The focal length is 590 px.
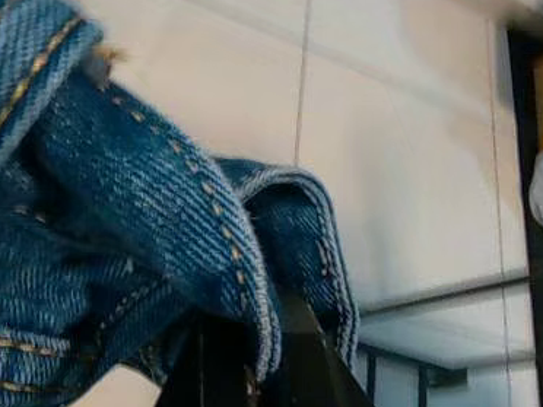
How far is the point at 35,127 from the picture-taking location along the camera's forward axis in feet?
0.244

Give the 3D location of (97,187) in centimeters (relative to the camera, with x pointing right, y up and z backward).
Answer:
(-2.3, 0.2, -7.6)

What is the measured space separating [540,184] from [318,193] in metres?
1.249

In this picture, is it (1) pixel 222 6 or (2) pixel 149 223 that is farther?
(1) pixel 222 6

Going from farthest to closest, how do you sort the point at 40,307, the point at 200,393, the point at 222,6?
the point at 222,6, the point at 40,307, the point at 200,393

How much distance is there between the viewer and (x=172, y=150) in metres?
0.076

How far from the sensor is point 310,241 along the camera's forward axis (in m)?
0.114

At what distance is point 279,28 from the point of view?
3.732ft

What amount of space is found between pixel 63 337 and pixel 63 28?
0.057 m

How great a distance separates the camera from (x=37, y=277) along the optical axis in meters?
0.098

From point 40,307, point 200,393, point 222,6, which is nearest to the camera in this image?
point 200,393

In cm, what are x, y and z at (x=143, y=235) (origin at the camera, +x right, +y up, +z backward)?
(-1.7, -0.4, -7.6)

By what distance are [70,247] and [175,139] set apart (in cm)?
3.2

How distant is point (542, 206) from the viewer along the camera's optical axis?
1.237m

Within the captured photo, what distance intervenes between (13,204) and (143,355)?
0.122 feet

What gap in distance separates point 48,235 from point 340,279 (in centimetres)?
5.5

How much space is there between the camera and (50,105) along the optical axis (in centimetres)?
7.4

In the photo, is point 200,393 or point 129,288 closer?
point 200,393

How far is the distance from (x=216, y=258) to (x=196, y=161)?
13mm

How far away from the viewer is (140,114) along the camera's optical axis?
0.078 m

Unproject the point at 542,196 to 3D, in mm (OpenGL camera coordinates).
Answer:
(525, 13, -1239)

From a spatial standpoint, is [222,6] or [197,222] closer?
[197,222]

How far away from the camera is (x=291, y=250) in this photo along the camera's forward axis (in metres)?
0.115
